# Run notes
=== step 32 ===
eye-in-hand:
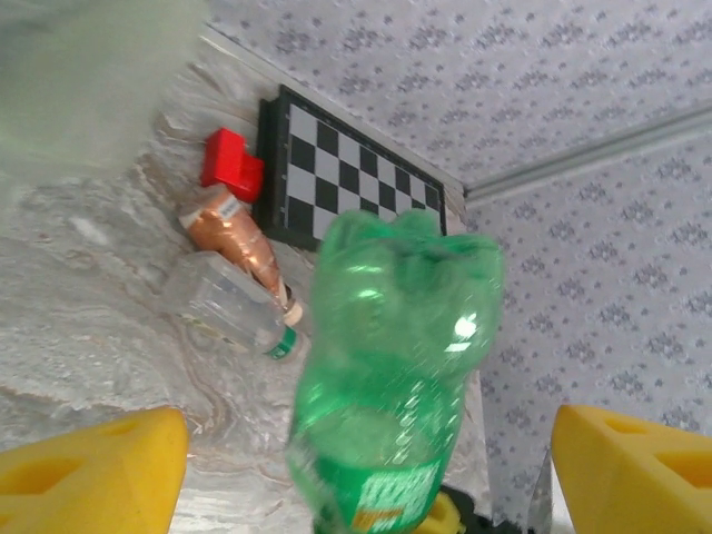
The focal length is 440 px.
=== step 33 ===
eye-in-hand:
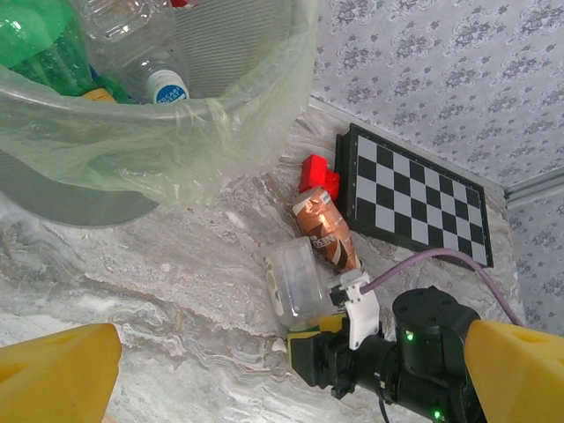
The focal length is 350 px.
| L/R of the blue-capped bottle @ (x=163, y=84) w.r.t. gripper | Left. |
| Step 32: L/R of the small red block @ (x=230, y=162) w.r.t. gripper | Left. |
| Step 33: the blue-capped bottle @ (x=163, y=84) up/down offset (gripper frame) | Up: 2 in. |
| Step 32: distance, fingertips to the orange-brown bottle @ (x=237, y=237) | 13 in. |
